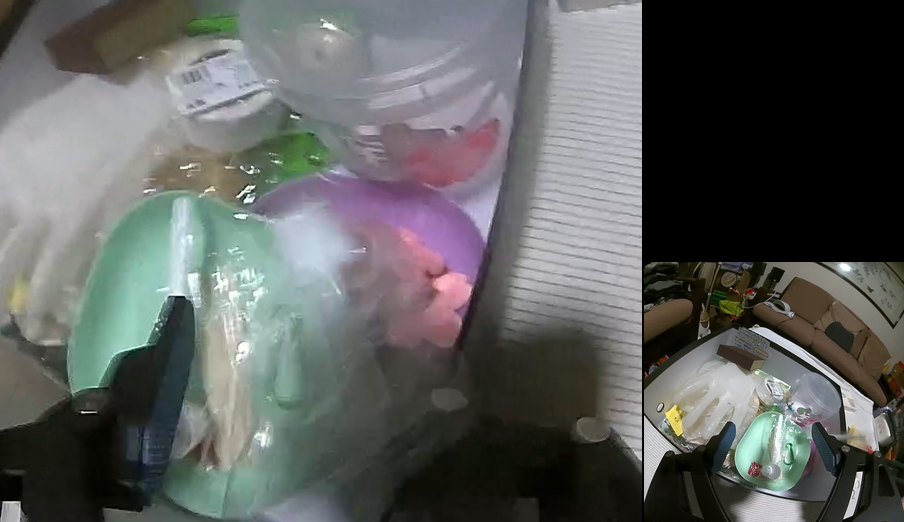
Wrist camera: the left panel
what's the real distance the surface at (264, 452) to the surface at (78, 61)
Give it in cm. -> 24.8
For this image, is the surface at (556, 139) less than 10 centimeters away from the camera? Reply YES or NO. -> NO
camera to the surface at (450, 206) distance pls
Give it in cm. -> 21.3
